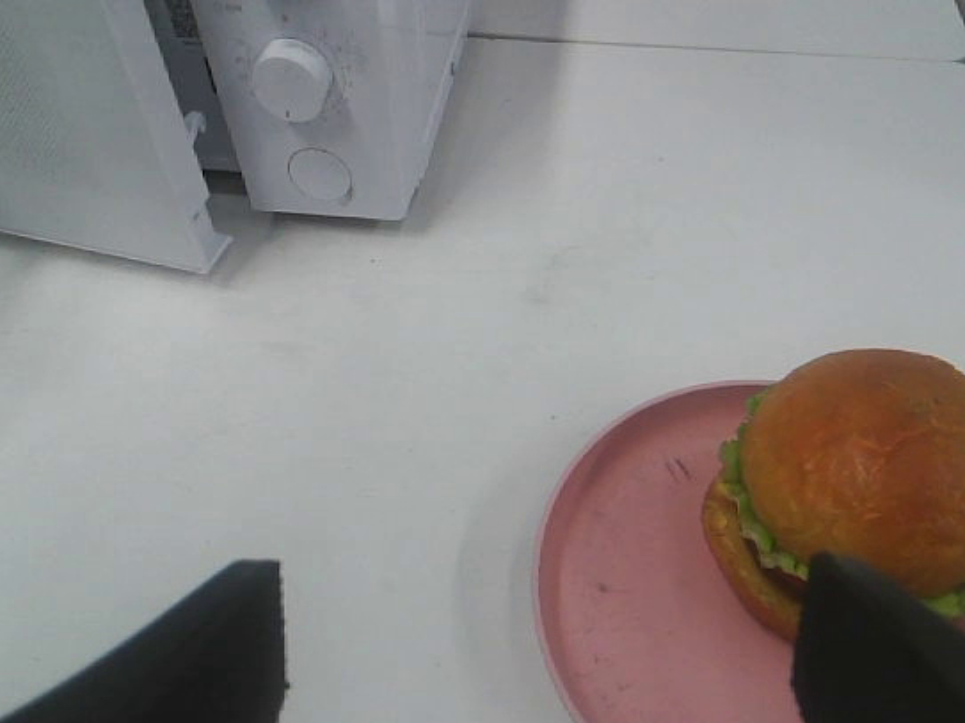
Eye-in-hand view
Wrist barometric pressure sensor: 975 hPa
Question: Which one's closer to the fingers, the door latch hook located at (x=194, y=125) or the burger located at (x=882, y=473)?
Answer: The burger.

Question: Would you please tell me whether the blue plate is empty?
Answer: The plate is actually pink, and it isn't empty, as there is a burger on it.

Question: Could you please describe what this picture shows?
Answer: A burger with lettuce sits on a pink plate on a white surface, with a white microwave standing open at the upper left and dark gripper fingers at the bottom edge.

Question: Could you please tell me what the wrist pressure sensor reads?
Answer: The wrist barometric pressure sensor reads 975 hPa.

